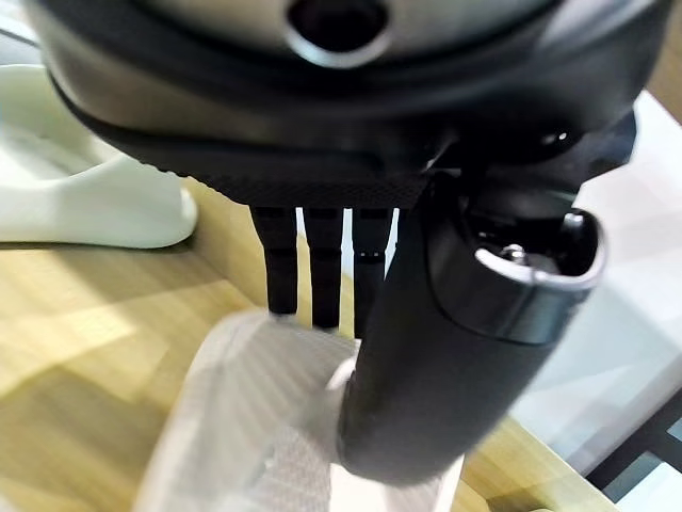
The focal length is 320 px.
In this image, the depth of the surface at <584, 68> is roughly 4.4 cm.
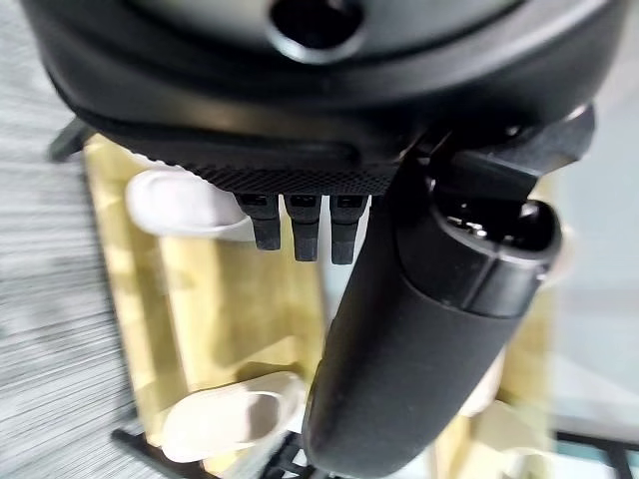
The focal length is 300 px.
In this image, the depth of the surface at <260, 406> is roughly 47.9 cm.
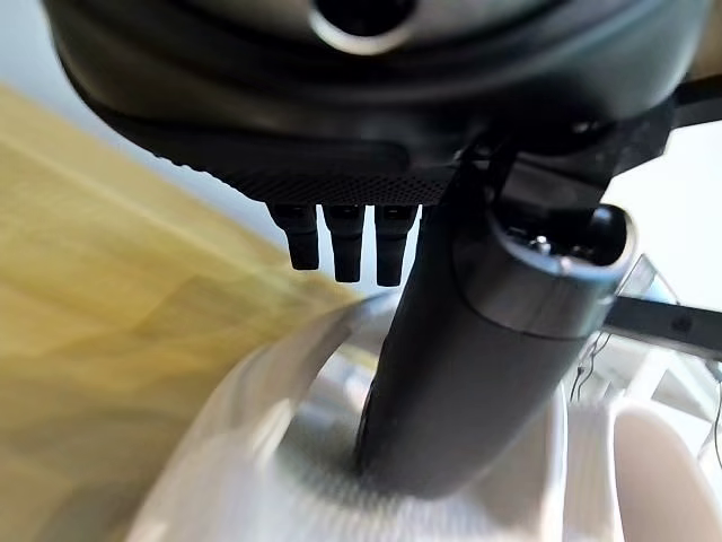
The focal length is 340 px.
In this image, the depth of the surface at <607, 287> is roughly 5.5 cm.
